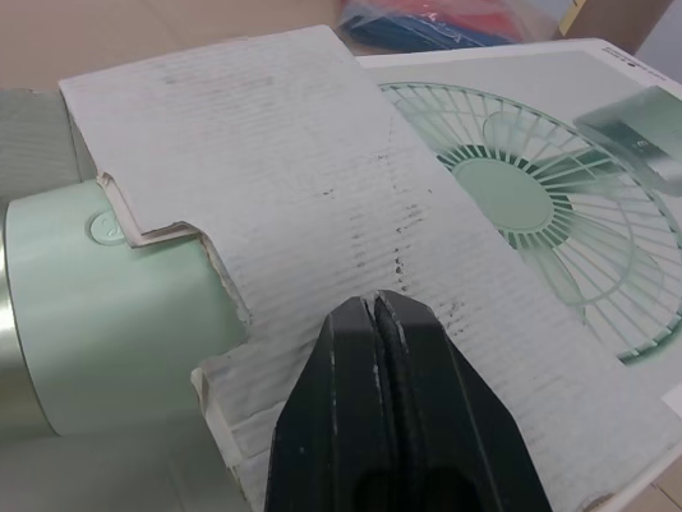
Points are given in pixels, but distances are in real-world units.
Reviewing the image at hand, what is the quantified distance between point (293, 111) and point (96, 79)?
53 mm

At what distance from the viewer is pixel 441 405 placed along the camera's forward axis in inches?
2.56

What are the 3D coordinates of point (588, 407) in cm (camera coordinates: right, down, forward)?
(5.1, 3.1, 10.2)

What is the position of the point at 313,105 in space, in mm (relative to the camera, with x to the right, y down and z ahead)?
(-8, -43, 142)

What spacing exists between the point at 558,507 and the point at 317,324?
2.22 inches

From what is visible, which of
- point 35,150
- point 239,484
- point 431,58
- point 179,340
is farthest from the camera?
point 431,58

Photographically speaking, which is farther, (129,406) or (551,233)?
(551,233)

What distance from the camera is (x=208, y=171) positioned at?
0.119 meters

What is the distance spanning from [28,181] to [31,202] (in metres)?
0.027

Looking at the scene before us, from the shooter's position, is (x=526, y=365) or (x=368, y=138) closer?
(x=526, y=365)

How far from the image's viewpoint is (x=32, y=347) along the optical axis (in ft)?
0.313

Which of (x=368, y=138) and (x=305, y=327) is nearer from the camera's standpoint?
(x=305, y=327)

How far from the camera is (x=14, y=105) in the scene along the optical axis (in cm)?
12.7

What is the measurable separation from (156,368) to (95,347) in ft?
0.042

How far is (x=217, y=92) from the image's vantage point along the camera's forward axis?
0.452 ft

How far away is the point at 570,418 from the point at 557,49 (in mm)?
201

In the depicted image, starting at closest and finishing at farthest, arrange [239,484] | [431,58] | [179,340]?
[239,484]
[179,340]
[431,58]

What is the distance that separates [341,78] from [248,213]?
0.063 m

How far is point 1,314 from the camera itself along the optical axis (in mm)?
96

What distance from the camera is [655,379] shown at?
0.120 meters

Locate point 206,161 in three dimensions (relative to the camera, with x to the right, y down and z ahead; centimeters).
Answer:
(-3.3, -2.3, 12.1)

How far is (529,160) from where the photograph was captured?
0.169m

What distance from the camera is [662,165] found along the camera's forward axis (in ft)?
0.586
